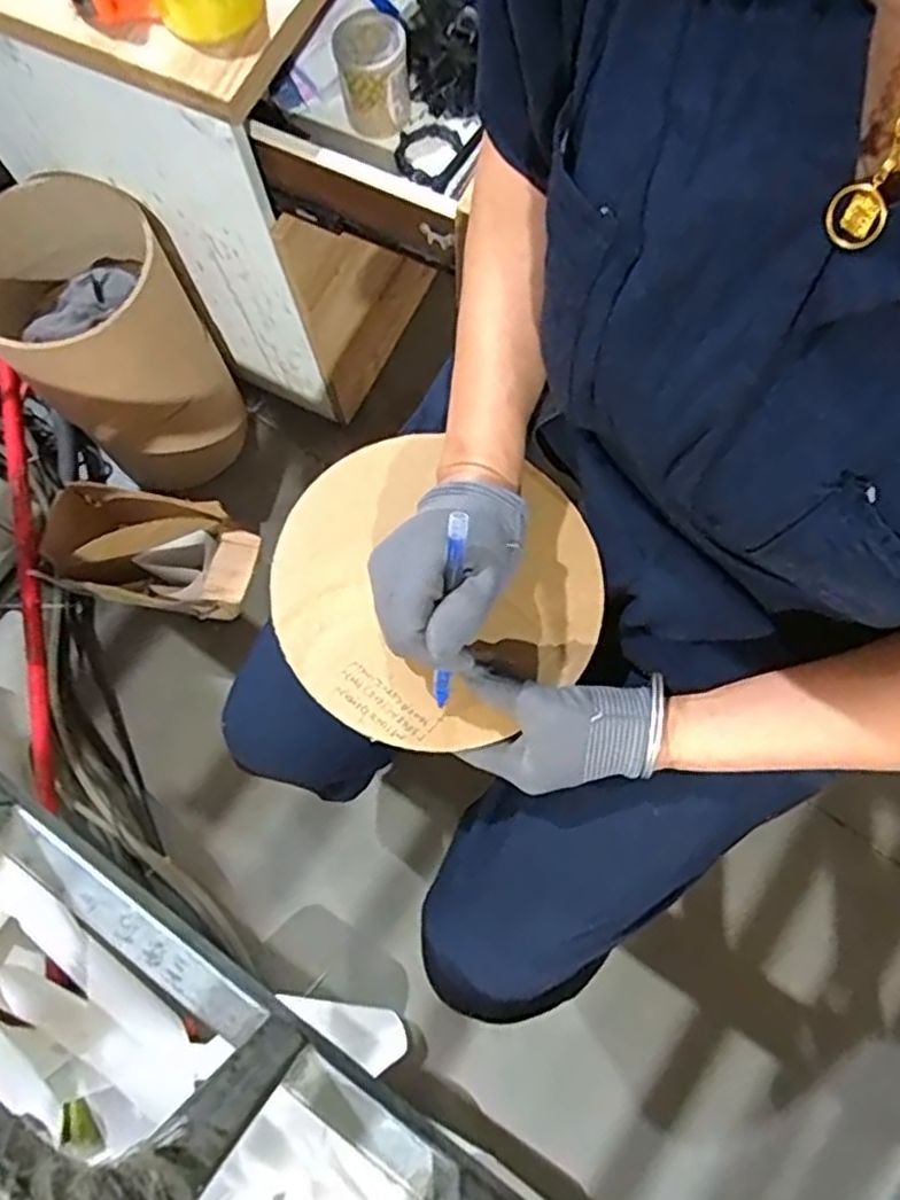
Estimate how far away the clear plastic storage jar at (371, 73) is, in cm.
73.3
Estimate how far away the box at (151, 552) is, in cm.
95.0
